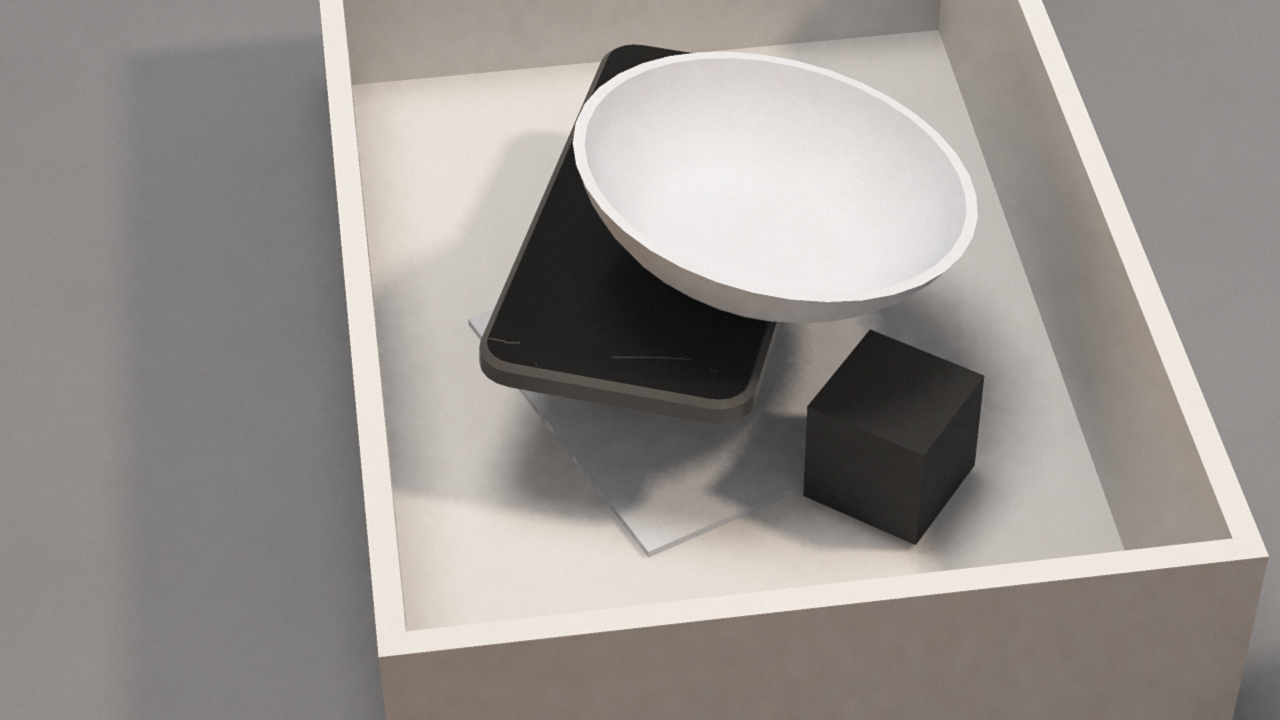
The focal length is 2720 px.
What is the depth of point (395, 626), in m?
0.599
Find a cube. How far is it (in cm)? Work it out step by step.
Position in the image: (892, 436)
Opposite edges: (854, 518), (927, 352)
Apparent size = √((927 − 854)² + (518 − 352)²) = 181 px
Physical size ≈ 4.7 cm
Distance from the camera = focal length × physical size / apparent size = 2720 × 4.7 / 181 = 70.6 cm
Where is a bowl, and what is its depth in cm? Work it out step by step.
Position in the image: (773, 185)
Opposite edges: (574, 139), (970, 238)
Apparent size = √((970 − 574)² + (238 − 139)²) = 408 px
Physical size ≈ 10.6 cm
Distance from the camera = focal length × physical size / apparent size = 2720 × 10.6 / 408 = 70.7 cm
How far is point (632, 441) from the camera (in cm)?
73.7
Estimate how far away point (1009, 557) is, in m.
0.708
